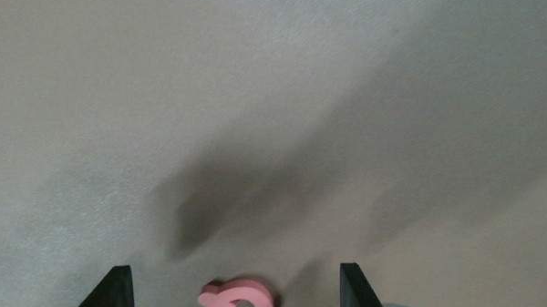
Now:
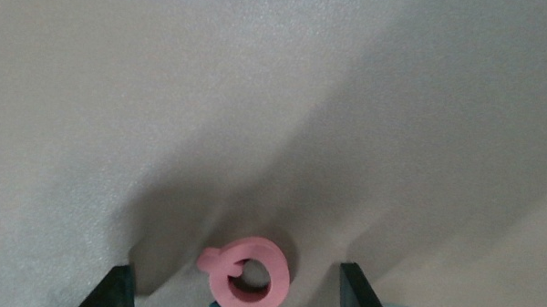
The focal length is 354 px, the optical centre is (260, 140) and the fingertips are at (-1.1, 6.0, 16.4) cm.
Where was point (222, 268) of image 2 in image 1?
[219, 305]
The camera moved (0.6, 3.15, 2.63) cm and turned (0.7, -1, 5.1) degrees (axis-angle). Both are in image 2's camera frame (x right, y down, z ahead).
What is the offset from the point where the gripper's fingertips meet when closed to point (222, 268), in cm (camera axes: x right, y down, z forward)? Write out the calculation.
Same point in image 1: (219, 305)
Lens distortion: small
Without the rotation = (219, 305) rotated by (-0.7, 1, -5.1) degrees = (240, 313)
Parallax in y = 313 − 268 = 45 px
Pixels from centre = 313 − 140 = 173 px
Depth = (focal length × move down − pixels from centre × move ahead) ÷ parallax = (354 × 3.15 − 173 × 2.63) ÷ 45 = (1115.1 − 454.99) ÷ 45 = 660.11 ÷ 45 = 14.7 cm
Right of the camera = (x − centre x) × depth ÷ focal length = (222 − 260) × 14.7 ÷ 354 = -1.6 cm
Down from the camera = (y − centre y) × depth ÷ focal length = (268 − 140) × 14.7 ÷ 354 = 5.3 cm
From the fingertips = (right, down, depth) − fingertips = (-1.6, 5.3, 14.7) − (-1.1, 6.0, 16.4) = (-0.5, -0.7, -1.7) cm
Would closing now pinch that exact spot? yes
